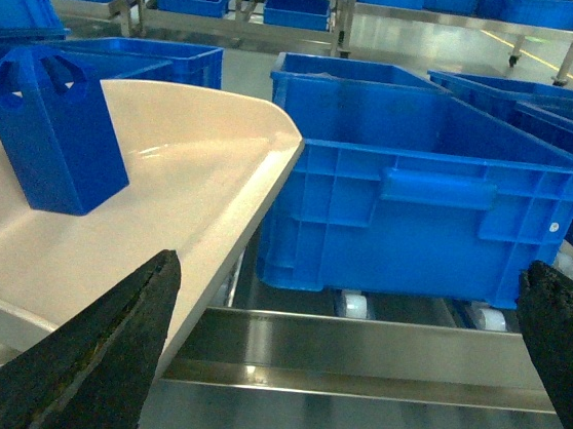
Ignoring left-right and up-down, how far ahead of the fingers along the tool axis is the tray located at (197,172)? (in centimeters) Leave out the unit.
18.6

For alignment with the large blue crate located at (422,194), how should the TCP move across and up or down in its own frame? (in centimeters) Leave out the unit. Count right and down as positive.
(10.1, 12.0)

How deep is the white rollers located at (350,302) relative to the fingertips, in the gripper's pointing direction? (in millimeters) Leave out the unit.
239

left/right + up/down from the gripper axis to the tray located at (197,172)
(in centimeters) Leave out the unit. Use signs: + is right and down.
(-8.3, 6.8)

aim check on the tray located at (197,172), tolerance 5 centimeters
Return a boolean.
false

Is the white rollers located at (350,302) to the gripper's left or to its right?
right

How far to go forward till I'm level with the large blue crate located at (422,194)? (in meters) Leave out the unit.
0.246

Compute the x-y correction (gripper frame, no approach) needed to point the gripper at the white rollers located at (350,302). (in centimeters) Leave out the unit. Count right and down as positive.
(4.4, 24.8)

